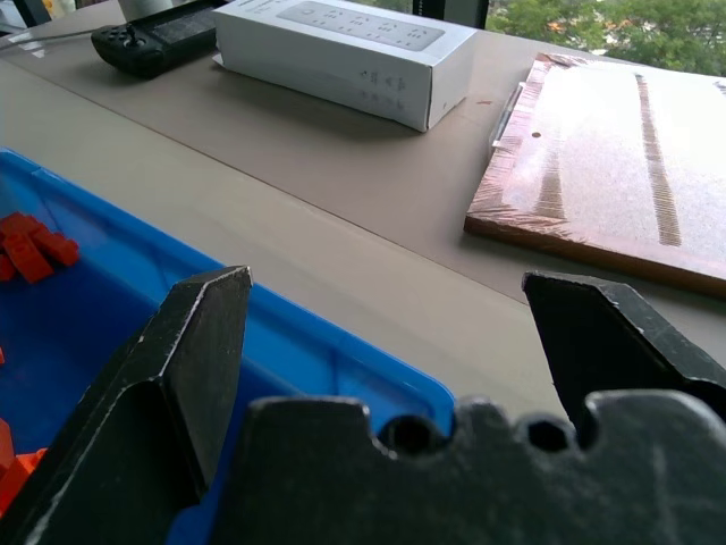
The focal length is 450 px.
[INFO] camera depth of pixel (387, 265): 11.4 in.
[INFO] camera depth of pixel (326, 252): 11.9 in.
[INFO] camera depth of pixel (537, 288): 3.8 in.
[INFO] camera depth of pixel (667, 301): 10.5 in.
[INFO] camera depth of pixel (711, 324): 10.1 in.
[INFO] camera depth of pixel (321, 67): 16.5 in.
